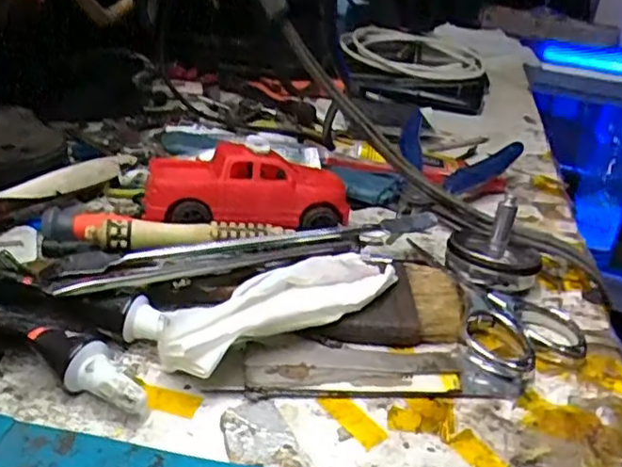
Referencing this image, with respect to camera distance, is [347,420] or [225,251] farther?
[225,251]

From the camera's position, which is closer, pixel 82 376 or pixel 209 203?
pixel 82 376

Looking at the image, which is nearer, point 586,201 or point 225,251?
point 225,251

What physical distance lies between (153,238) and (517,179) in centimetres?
24.6

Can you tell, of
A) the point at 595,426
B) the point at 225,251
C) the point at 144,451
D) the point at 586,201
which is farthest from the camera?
the point at 586,201

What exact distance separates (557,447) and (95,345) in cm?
14.7

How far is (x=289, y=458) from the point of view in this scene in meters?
0.186

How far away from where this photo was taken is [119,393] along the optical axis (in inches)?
7.48

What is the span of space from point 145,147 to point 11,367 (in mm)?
222

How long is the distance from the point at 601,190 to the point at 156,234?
1009mm

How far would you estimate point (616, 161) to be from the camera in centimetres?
104.7

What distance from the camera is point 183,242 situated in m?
0.267

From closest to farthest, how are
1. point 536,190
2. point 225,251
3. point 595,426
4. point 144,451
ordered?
point 144,451
point 595,426
point 225,251
point 536,190

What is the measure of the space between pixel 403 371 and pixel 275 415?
0.048 meters

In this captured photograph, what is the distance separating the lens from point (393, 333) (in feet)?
0.769

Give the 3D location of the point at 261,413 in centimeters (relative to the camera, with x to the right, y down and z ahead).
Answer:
(-1.6, 5.8, 20.2)

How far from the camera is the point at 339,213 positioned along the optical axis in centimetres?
29.9

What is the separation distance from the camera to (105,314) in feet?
0.722

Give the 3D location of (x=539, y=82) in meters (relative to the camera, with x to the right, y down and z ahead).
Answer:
(0.313, -0.207, 0.866)

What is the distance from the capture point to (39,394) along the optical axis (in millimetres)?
202

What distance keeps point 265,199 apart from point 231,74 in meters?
0.313

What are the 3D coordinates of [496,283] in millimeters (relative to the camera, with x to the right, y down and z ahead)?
(78, 21, 267)

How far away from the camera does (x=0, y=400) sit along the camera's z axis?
0.198 metres
